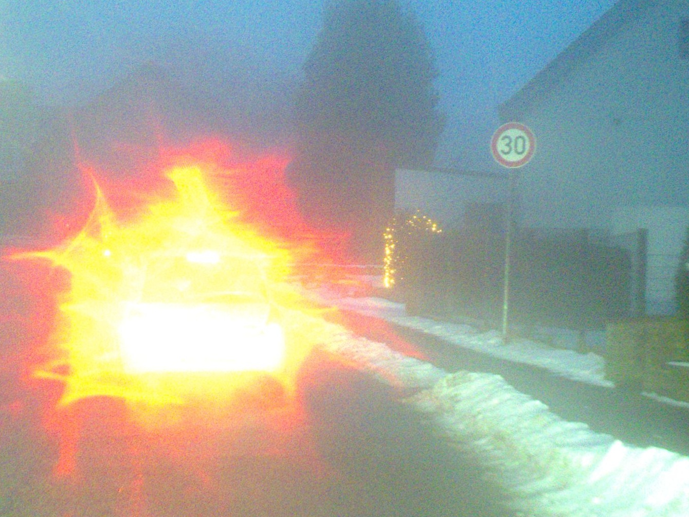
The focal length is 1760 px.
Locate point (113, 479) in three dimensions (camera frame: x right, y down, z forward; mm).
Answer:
(-1467, 1391, 11167)

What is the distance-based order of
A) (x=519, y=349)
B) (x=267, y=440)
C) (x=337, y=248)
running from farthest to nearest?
(x=337, y=248), (x=519, y=349), (x=267, y=440)

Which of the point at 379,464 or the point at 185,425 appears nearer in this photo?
the point at 379,464

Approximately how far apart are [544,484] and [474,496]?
63 cm

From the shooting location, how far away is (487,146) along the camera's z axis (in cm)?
2286

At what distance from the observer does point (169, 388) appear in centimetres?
1595

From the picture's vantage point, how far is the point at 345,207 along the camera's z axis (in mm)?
55166

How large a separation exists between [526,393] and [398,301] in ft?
75.2

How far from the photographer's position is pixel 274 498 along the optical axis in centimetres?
1041

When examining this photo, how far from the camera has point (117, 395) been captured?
15905 millimetres

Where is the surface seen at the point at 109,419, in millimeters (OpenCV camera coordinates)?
(-1978, 1346, 14821)

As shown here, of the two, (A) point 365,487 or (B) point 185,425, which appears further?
(B) point 185,425

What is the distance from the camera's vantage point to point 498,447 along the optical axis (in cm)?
1278

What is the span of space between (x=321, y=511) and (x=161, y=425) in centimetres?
597

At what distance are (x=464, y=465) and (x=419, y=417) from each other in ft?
9.66

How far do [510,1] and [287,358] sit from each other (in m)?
8.26

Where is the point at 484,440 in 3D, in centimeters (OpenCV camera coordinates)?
(105, 136, 1324)

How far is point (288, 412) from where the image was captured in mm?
15811

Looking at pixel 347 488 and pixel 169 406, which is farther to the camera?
pixel 169 406

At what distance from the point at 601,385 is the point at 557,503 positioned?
28.1 feet

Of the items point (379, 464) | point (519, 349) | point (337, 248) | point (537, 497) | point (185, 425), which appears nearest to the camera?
point (537, 497)

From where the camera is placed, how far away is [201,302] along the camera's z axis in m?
16.0

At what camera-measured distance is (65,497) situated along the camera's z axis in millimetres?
10462
